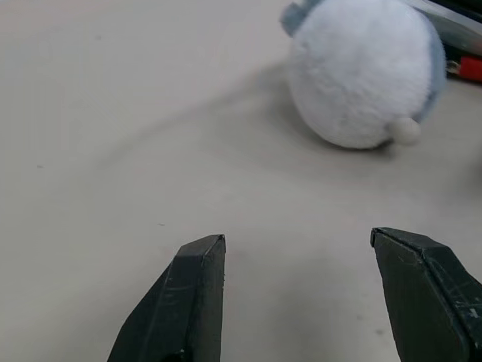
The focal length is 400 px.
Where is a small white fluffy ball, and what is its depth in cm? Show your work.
Position in the image: (366, 66)
Opposite edges: (289, 65), (445, 65)
Apparent size = 445 − 289 = 156 px
True size ≈ 7.1 cm
Depth = focal length × true size / apparent size = 400 × 7.1 / 156 = 18.2 cm
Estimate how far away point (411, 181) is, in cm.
18.0
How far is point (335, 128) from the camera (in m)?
0.189
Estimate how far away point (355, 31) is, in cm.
16.9
